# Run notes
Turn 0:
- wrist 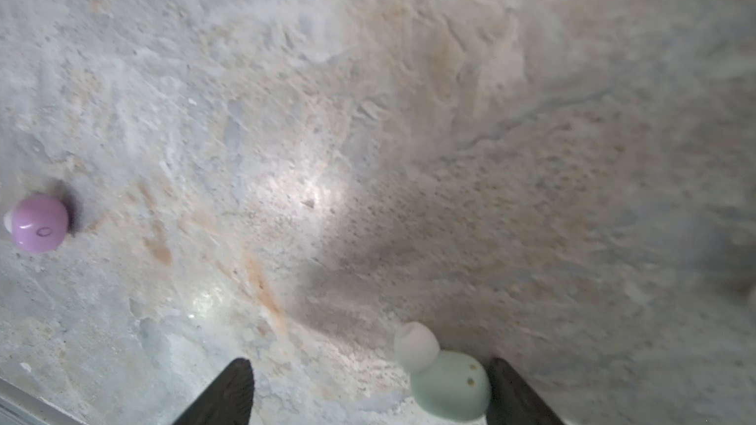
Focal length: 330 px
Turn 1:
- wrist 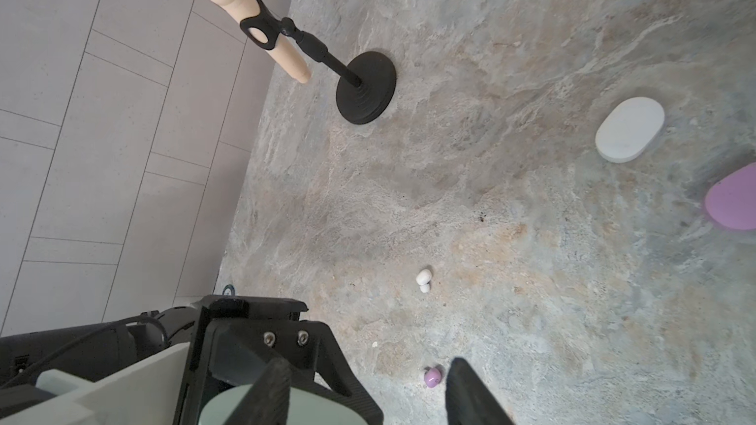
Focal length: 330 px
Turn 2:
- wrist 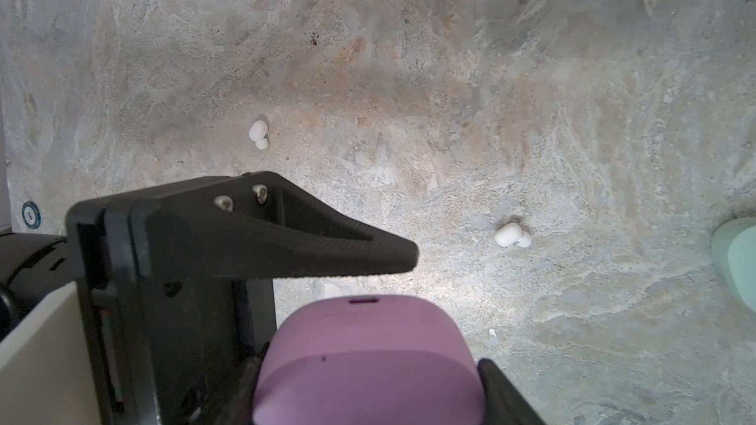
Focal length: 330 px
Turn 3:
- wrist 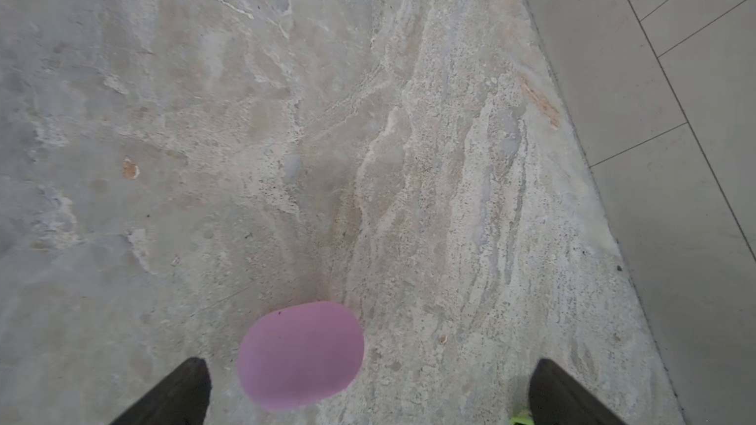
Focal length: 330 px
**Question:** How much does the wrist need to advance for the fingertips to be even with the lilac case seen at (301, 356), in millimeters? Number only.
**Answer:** 44

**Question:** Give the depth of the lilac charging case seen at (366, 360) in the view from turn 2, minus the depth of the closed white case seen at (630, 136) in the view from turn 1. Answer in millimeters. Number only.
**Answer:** -233

